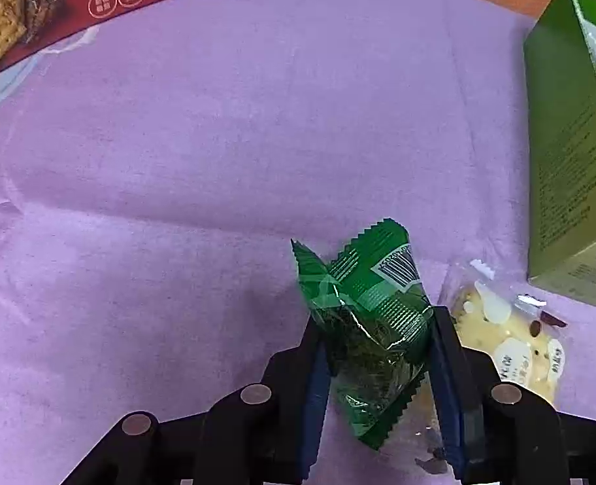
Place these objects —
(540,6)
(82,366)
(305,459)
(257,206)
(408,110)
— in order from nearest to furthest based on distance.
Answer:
(305,459), (82,366), (257,206), (408,110), (540,6)

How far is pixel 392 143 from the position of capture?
19.0 cm

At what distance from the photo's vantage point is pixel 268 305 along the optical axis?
0.15m

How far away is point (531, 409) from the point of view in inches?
2.55

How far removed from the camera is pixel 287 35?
21.6 centimetres

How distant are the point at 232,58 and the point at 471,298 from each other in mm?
171

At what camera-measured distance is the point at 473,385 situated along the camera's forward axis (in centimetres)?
7.7

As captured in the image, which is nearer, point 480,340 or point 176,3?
point 480,340

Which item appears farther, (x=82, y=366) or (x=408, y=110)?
(x=408, y=110)

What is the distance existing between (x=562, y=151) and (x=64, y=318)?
237 millimetres

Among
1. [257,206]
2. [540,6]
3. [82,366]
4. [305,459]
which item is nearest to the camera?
[305,459]

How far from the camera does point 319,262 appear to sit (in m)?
0.13

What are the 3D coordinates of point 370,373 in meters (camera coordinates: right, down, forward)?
(0.020, 0.038, 0.112)

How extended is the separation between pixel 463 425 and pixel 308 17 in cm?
23.8

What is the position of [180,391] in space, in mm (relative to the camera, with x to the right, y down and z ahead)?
(-44, 53, 136)

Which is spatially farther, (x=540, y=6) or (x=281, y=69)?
(x=540, y=6)

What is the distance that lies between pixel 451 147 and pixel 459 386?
0.15 metres

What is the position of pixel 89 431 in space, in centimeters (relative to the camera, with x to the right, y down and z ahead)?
(-8.2, 7.0, 12.5)

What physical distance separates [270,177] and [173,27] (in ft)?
0.41

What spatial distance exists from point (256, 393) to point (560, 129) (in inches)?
7.49

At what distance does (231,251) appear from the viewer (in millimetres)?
159

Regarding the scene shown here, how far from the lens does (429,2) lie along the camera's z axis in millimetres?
251

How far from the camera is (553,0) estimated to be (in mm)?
202
